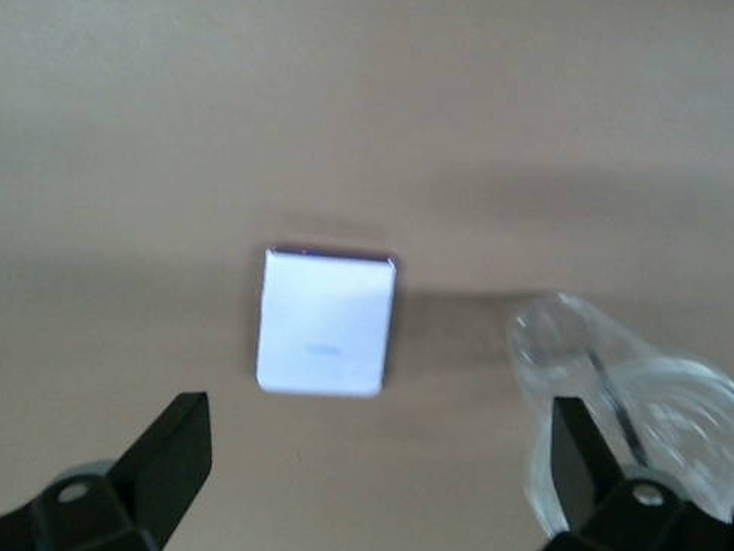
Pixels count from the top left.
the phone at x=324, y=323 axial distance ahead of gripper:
181mm
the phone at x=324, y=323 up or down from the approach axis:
down
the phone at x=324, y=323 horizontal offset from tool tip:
48mm left
